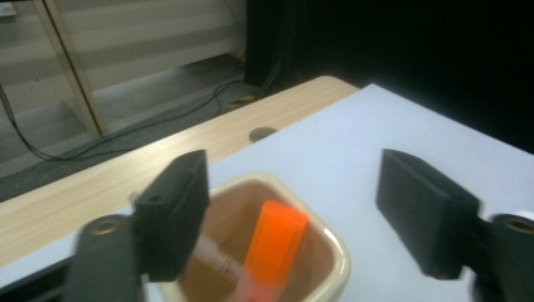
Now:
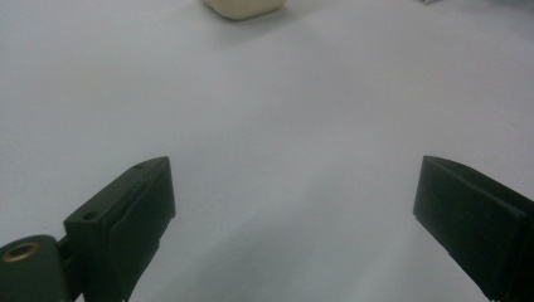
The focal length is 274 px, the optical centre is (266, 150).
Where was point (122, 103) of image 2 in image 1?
out of view
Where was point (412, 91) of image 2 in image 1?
out of view
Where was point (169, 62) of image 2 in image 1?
out of view
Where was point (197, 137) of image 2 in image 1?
out of view
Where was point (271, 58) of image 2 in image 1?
out of view
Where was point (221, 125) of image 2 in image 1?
out of view
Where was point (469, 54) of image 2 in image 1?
out of view
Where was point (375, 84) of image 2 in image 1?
out of view
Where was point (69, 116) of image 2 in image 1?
out of view
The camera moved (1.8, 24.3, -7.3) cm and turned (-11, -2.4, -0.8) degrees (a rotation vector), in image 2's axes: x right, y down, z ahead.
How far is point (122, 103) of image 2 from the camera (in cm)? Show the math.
Same point in image 1: out of view, so can't triangulate
Depth by eye ≈ 18.8 cm
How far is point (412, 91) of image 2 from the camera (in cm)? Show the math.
Same point in image 1: out of view, so can't triangulate
Depth by eye ≈ 21.3 cm
